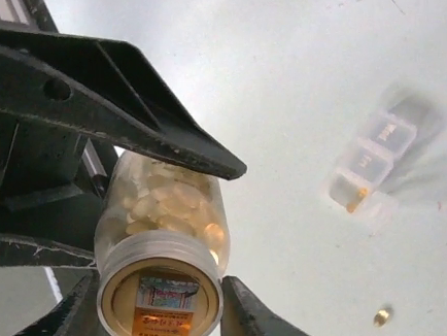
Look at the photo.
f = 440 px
finger-to-white translucent pill box at pixel (x=375, y=162) gap: 305 mm.
